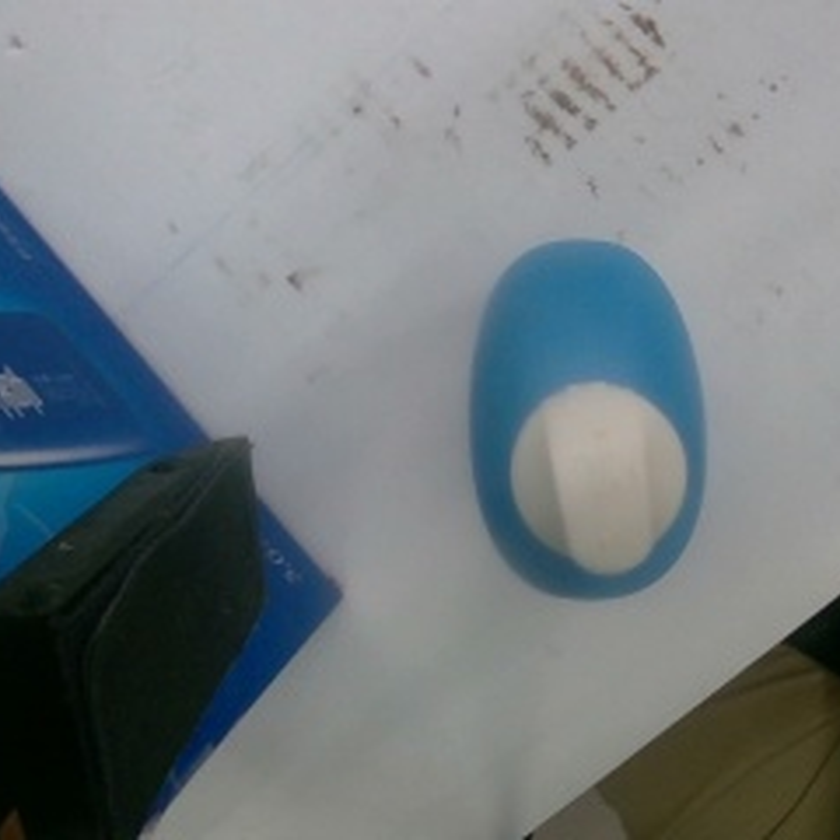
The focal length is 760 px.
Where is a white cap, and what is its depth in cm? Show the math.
Location: (596, 449)
Opposite edges: (525, 425), (671, 522)
Span in the image = √((671 − 525)² + (522 − 425)²) = 175 px
Physical span ≈ 3.2 cm
Distance = focal length × physical span / span in the image = 760 × 3.2 / 175 = 13.9 cm
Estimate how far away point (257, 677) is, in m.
0.247
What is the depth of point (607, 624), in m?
0.337
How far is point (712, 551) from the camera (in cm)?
33.3
